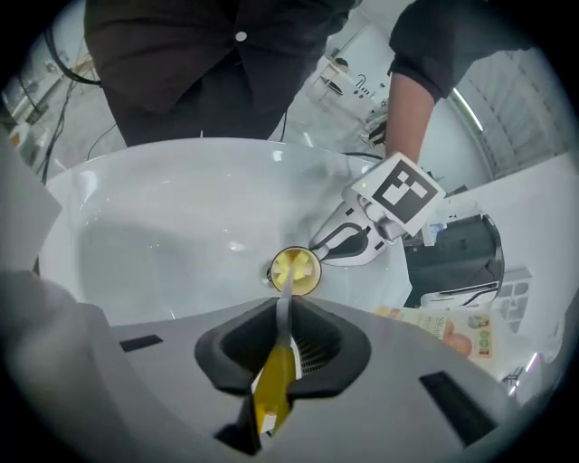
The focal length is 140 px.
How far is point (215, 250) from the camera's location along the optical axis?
233 millimetres

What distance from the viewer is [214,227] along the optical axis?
23.5 centimetres

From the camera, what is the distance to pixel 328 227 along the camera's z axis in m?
0.205

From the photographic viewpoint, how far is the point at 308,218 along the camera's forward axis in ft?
1.021

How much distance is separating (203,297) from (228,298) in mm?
46

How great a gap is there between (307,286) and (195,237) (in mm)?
206

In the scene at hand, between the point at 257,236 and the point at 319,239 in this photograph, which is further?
the point at 257,236

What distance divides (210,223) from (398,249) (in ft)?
1.557

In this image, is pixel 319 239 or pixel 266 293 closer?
pixel 319 239

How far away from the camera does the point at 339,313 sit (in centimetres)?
7.2

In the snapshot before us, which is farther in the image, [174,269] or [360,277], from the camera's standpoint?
[360,277]

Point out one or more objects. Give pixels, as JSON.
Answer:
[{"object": "yellow-handled brush", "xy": [274, 386]}]

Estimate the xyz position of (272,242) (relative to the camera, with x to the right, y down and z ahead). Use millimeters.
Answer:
(-31, 29, 291)

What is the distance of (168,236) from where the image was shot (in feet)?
0.612

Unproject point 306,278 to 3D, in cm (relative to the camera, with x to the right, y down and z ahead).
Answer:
(2.8, 7.4, 19.7)

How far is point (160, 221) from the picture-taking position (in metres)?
0.172

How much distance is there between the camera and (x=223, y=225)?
0.803 feet

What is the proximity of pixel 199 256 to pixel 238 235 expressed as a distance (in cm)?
8.2
